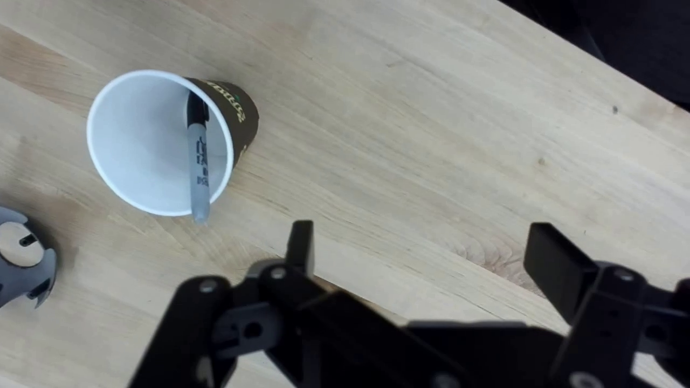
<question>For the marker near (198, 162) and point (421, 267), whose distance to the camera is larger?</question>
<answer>My answer is point (421, 267).</answer>
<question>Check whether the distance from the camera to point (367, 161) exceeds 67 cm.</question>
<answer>No</answer>
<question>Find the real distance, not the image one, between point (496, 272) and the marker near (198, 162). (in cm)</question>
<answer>Somewhere around 27.8 cm.</answer>
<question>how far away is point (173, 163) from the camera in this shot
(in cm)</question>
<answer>Roughly 29.7 cm from the viewpoint.</answer>
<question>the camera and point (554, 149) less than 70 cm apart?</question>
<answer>Yes</answer>
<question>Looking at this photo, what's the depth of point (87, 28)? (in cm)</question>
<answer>Its depth is about 32.1 cm.</answer>
